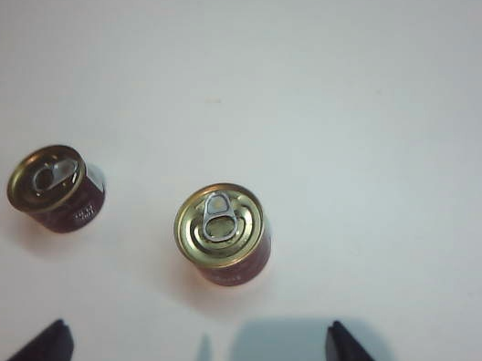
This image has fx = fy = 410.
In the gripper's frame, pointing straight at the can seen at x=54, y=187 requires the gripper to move down.
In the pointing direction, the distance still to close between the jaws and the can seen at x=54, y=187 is 6.8 inches.
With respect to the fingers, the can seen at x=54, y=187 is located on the left.
